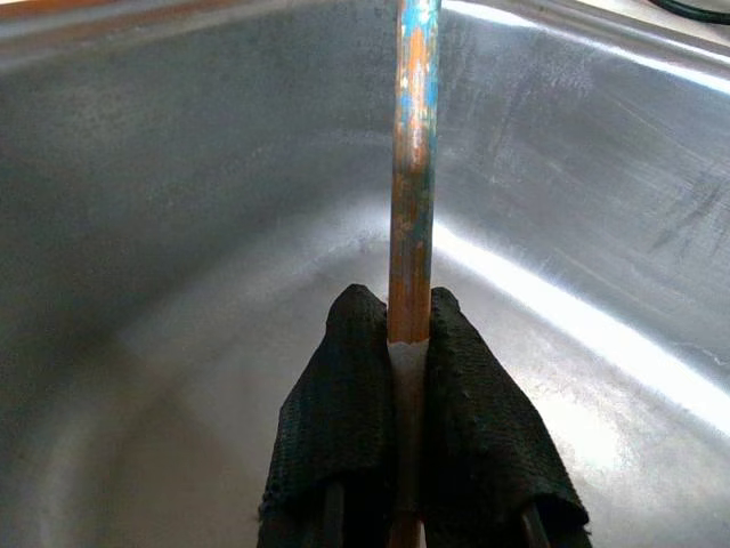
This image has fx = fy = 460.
Seen from the camera, pixel (507,117) lies further off than pixel (603,48) by about 3.4 centimeters.
The estimated depth of the thin metal rod at (411,171) from the camera is 7.9 centimeters.
Between pixel (554,356) and pixel (568,125), the one closer to the camera is pixel (568,125).
Compared with pixel (399,275), pixel (581,264) is farther from the lens by 20.5 centimeters.
